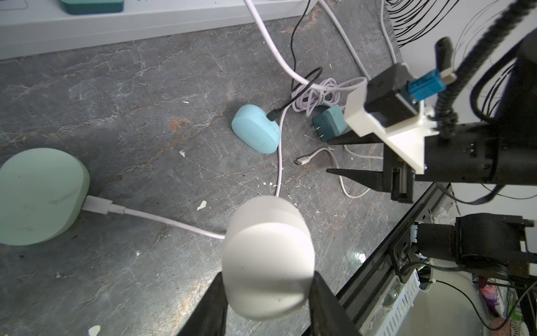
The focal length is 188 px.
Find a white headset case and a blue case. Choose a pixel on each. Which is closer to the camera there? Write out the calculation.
White headset case: pixel (267, 252), depth ≈ 7.6 cm
Blue case: pixel (257, 132), depth ≈ 20.5 cm
Depths: 7.6 < 20.5
Answer: white headset case
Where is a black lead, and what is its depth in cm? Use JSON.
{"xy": [293, 101], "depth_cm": 25.9}
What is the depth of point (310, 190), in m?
0.274
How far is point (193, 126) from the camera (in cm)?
20.2
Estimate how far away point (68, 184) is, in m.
0.129
